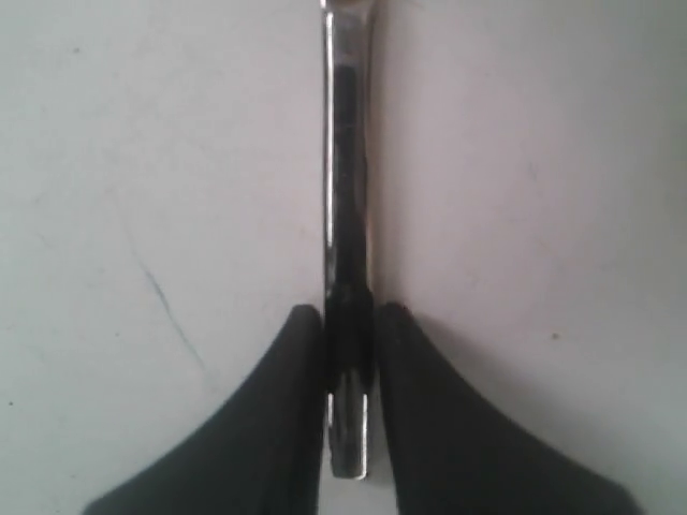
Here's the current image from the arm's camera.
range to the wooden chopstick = not in the image
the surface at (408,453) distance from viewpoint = 7.9 centimeters
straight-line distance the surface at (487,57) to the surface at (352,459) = 9.4 centimeters
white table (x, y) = (162,162)
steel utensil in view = true
